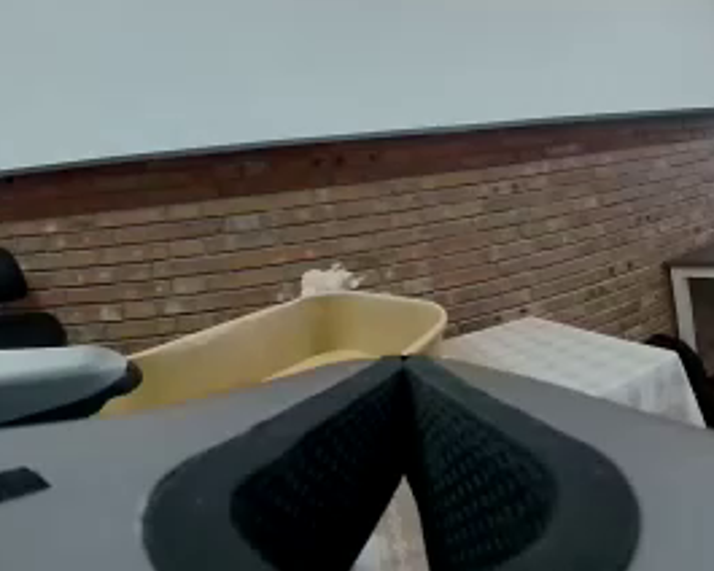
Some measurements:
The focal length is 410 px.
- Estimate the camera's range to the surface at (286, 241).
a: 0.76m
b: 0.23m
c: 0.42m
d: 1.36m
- d: 1.36m
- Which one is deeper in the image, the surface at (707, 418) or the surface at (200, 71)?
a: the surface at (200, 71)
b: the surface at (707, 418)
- b: the surface at (707, 418)
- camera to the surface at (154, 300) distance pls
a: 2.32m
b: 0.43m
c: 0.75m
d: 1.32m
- d: 1.32m
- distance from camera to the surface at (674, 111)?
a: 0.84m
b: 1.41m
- b: 1.41m
